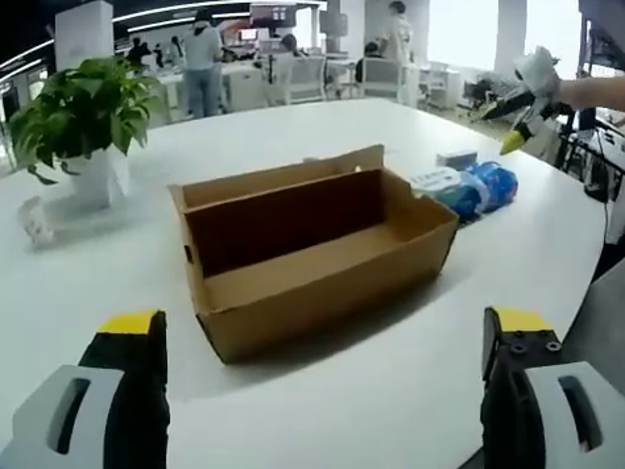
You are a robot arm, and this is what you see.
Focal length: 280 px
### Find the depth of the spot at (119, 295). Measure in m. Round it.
0.30

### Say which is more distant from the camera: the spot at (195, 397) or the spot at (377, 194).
spot at (377, 194)

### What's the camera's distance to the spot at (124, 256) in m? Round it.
0.36

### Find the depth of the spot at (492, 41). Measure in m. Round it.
3.35

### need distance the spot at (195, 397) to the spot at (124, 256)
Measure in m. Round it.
0.26

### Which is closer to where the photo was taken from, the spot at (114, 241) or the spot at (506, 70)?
spot at (114, 241)

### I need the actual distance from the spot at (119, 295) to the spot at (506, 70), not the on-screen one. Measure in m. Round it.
5.60

